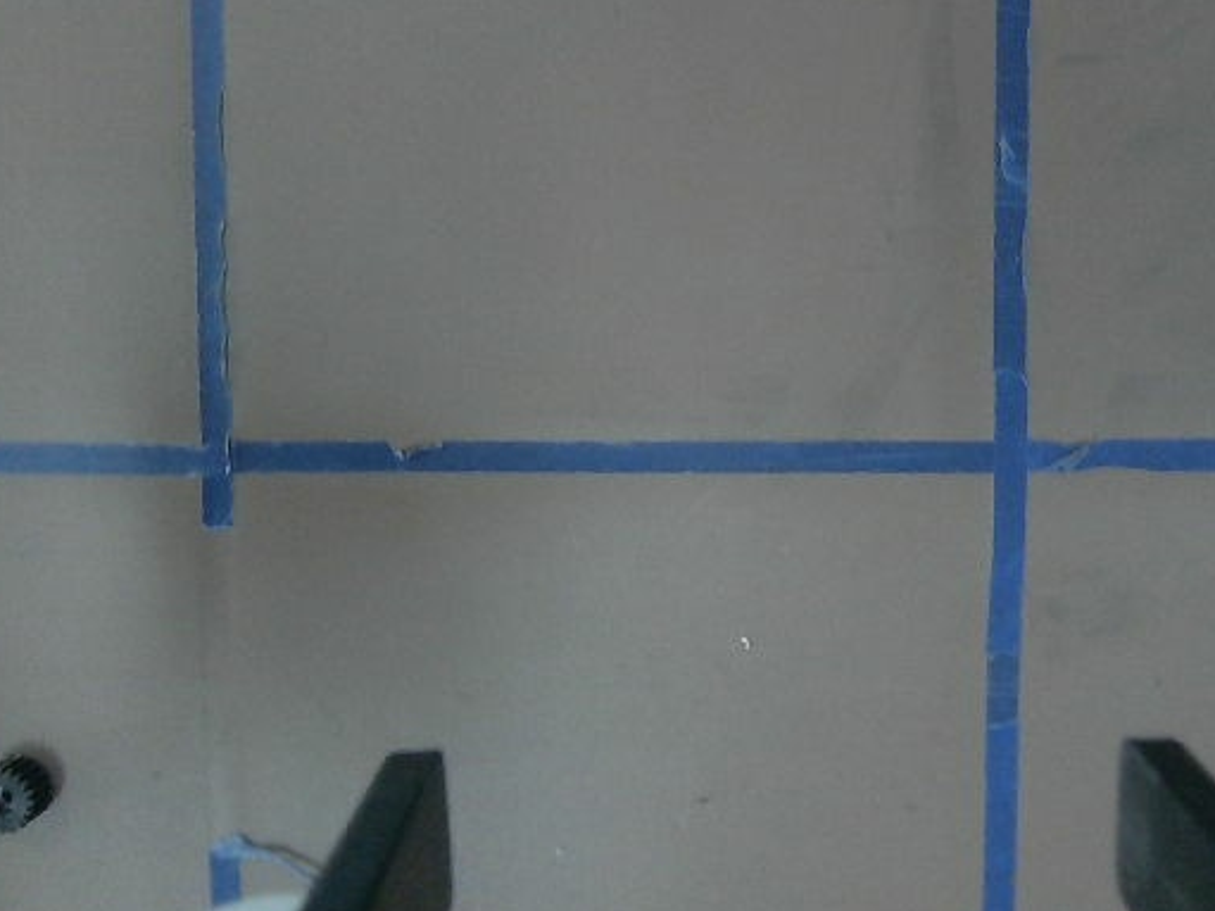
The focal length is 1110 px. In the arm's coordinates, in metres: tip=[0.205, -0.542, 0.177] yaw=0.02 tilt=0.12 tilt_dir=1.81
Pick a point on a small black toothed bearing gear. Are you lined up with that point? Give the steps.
Small black toothed bearing gear: at (15, 788)
Where the gripper would land: (751, 561)
Offset right in the picture ≈ -0.232 m
Offset up in the picture ≈ -0.067 m
Picture right, in the arm's axes = (cos(yaw), sin(yaw)) = (cos(0.02), sin(0.02)) = (1.000, 0.020)
Picture up, in the arm's axes = (-sin(yaw), cos(yaw)) = (-0.020, 1.000)
Move = offset right × picture right + offset up × picture up = -0.232 × (1.000, 0.020) + (-0.067) × (-0.020, 1.000) = (-0.231, -0.072) m
Target = tip + move = (0.205, -0.542) + (-0.231, -0.072) = (-0.026, -0.614) m
Length of the move = √((-0.231)² + (-0.072)²) = 0.242 m
Lined up (within 0.02 m)? 0.242 ≥ 0.02, so no
